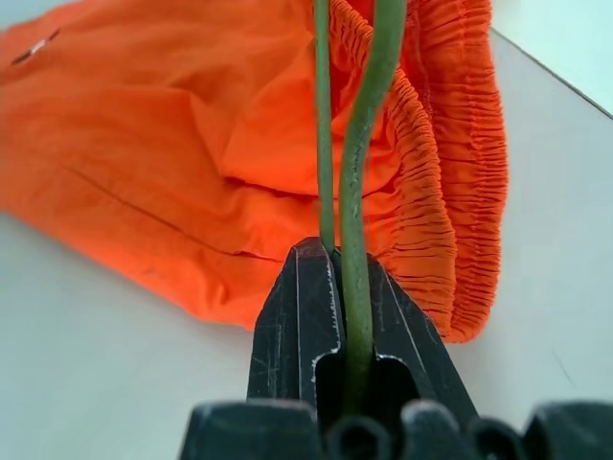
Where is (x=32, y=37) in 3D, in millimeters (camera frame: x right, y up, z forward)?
(-180, 128, 249)

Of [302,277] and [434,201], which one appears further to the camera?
[434,201]

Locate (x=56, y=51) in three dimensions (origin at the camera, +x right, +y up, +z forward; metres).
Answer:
(-0.157, 0.114, 0.239)

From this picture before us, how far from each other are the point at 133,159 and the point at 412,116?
5.95 inches

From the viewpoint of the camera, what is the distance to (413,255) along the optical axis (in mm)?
105

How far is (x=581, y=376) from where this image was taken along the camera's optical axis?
147 millimetres

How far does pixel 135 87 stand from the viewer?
0.708ft

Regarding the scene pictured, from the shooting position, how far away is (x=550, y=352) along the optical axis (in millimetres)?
150

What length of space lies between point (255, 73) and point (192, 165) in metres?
0.061

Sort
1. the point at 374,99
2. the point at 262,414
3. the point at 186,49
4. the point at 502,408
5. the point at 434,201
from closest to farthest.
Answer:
the point at 262,414
the point at 374,99
the point at 434,201
the point at 502,408
the point at 186,49

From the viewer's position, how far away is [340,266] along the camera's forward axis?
0.244 feet

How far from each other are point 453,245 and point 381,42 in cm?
5.8

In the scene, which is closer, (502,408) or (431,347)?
(431,347)

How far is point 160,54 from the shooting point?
231 millimetres

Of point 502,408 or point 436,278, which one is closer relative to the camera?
point 436,278

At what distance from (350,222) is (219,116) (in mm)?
144

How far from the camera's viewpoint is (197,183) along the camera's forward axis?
18.8 cm

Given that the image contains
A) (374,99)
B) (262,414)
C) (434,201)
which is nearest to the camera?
(262,414)

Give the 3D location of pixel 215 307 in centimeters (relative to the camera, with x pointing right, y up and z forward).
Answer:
(-3.6, -3.3, 15.8)

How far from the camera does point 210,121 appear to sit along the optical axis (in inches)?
7.69

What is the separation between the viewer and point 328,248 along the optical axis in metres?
0.081

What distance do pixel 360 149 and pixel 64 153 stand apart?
18.7 cm

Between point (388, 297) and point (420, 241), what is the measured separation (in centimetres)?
4.0
